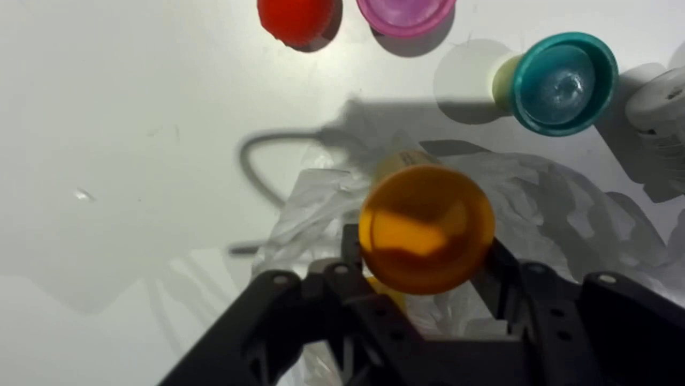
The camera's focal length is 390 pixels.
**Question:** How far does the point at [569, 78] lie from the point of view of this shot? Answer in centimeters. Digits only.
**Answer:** 19.9

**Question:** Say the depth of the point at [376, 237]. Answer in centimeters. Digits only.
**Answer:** 15.0

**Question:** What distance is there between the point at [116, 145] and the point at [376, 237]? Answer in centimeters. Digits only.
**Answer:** 21.5

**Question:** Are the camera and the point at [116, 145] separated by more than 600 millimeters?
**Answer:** No.

